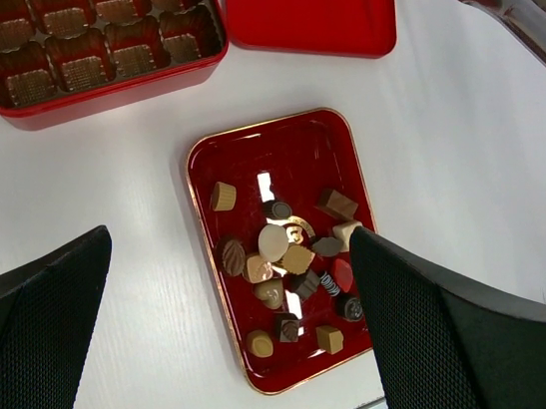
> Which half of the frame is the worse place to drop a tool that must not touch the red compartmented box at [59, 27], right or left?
Left.
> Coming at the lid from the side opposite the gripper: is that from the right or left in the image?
Right.
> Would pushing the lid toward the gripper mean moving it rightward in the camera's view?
No.
